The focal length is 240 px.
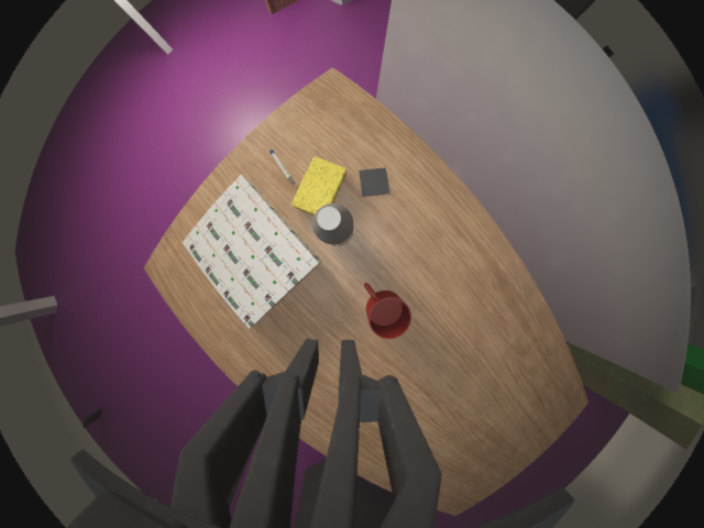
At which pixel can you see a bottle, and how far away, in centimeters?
(330, 222), 30.5 centimeters

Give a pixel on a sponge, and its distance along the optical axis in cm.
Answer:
(319,186), 47.1 cm

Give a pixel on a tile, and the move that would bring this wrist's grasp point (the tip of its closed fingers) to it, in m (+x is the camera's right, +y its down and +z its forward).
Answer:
(374,182), offset (0.062, -0.231, 0.357)

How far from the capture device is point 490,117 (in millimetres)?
489

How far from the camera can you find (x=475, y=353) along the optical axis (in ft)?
1.72

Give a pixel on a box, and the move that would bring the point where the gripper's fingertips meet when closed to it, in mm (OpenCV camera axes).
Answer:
(250,251), offset (-185, -79, 301)

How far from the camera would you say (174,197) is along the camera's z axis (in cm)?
113.6

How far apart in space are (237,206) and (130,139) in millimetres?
1800

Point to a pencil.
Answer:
[283,168]

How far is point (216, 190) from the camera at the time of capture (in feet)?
1.65

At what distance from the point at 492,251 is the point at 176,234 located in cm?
79.0

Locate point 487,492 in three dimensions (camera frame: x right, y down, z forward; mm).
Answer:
(563, 947, 565)

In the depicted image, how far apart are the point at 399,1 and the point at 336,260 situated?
679mm

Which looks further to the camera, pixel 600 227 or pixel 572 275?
pixel 572 275

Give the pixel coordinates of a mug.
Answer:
(387, 314)

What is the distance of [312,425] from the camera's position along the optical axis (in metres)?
0.54

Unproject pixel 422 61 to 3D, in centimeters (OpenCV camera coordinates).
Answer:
(19.9, -56.9, 49.0)

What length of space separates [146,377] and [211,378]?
690mm

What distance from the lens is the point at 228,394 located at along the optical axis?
1.20m

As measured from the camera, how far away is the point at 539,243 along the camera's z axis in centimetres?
69.6

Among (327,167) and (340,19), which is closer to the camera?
(327,167)

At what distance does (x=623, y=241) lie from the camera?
1.074 ft

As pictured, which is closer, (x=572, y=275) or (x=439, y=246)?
(x=439, y=246)
